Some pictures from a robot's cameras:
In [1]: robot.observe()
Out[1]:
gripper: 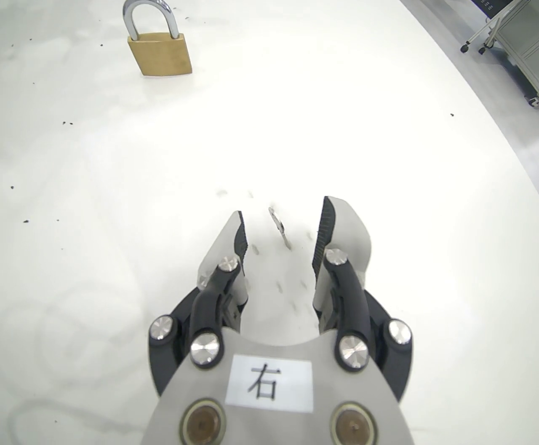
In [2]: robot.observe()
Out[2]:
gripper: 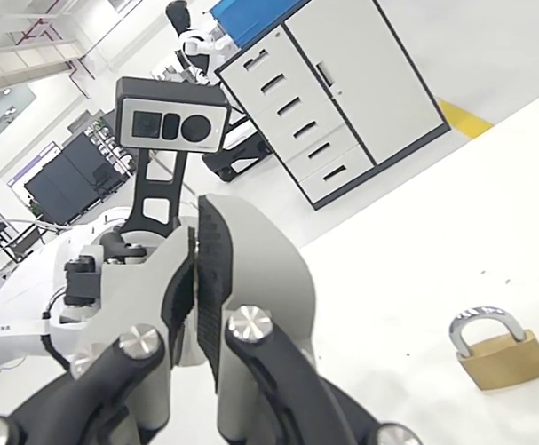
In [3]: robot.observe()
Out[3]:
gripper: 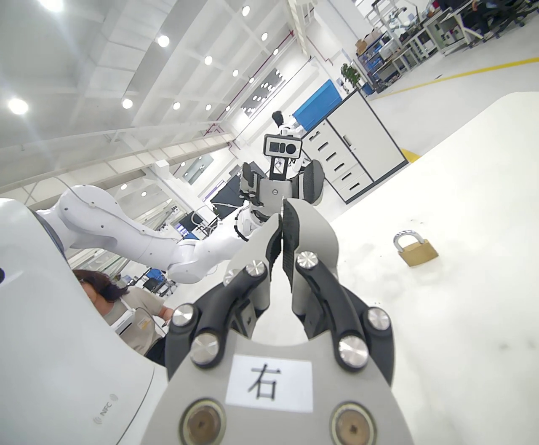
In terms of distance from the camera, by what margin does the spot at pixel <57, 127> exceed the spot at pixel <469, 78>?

76.8 centimeters

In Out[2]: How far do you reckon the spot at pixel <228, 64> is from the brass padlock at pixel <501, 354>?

151.5 centimeters

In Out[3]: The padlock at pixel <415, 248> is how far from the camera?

28.1 centimeters

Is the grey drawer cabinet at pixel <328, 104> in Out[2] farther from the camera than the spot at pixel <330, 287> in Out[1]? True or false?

true

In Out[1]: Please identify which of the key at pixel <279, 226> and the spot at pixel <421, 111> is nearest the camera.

the key at pixel <279, 226>

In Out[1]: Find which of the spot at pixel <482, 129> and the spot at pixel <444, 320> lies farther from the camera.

the spot at pixel <482, 129>

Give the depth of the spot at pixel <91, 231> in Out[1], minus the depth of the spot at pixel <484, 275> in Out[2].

-24.0 centimeters

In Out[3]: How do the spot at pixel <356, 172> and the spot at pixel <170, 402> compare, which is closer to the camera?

the spot at pixel <170, 402>

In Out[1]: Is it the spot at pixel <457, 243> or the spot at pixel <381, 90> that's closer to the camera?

the spot at pixel <457, 243>

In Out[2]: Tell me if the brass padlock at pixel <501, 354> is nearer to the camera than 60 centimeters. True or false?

true

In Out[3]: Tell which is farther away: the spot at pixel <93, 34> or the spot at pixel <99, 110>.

the spot at pixel <99, 110>

